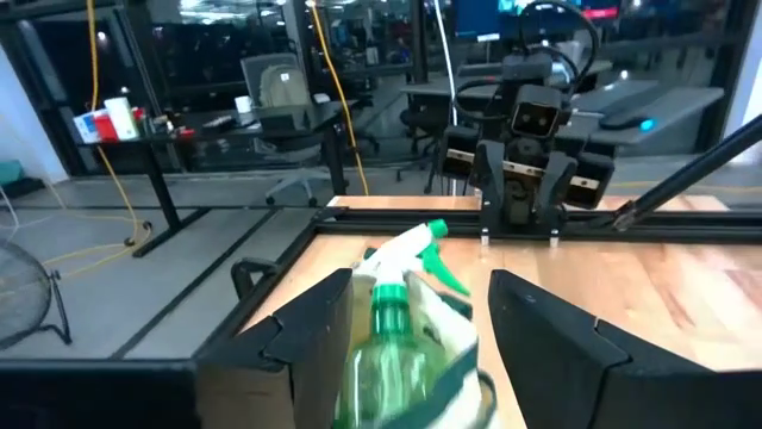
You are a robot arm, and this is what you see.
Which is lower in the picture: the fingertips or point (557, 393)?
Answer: point (557, 393)
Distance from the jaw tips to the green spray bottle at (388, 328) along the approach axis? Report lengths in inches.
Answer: 5.5 in
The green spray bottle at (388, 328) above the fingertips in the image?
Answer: no
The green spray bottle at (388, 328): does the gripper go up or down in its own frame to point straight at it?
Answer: down
